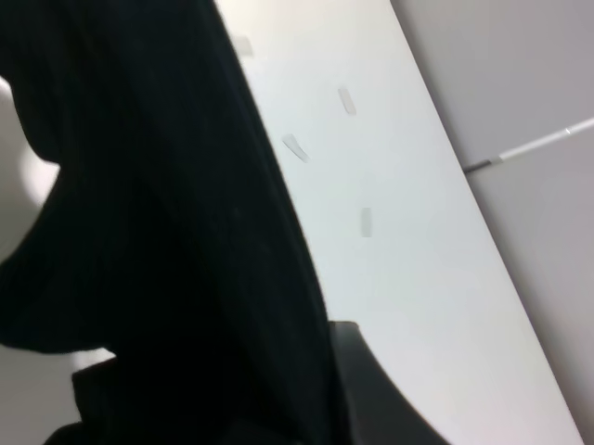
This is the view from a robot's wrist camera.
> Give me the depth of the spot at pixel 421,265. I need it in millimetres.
623 mm
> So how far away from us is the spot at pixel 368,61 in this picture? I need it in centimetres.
64.7 cm
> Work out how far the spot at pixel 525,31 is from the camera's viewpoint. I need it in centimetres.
59.6 cm
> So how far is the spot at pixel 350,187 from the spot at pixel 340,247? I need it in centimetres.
6.8 cm
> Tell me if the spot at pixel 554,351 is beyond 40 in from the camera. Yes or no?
no
